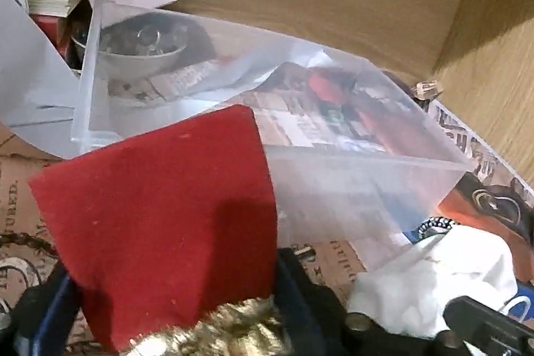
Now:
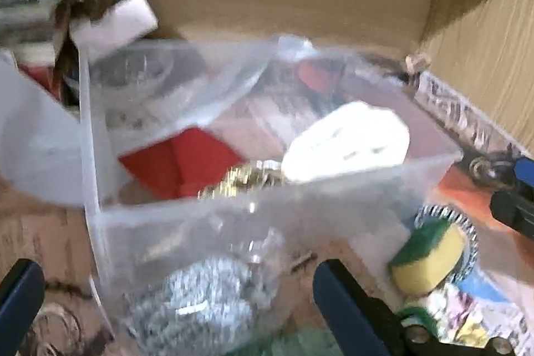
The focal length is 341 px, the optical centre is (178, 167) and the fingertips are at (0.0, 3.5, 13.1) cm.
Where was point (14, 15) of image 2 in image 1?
out of view
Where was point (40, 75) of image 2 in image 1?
[49, 27]
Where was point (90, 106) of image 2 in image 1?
[95, 60]
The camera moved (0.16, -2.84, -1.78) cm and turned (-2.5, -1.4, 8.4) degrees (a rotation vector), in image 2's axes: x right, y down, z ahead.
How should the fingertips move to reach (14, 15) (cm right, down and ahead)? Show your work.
In image 1: out of view, so can't triangulate
Depth ≈ 20.1 cm
Right of the camera ≈ -11.5 cm
Down from the camera ≈ -10.6 cm
Offset = (right, down, depth) - fingertips = (-11.5, -10.6, 20.1) - (0.0, 3.5, 13.1) = (-11.5, -14.1, 7.0) cm
Between the fingers? no
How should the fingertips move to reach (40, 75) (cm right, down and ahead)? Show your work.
In image 1: (49, 27)
Lens distortion: too large to triangulate
Depth ≈ 24.7 cm
Right of the camera ≈ -11.0 cm
Down from the camera ≈ -7.3 cm
Offset = (right, down, depth) - fingertips = (-11.0, -7.3, 24.7) - (0.0, 3.5, 13.1) = (-11.0, -10.8, 11.6) cm
Between the fingers? no
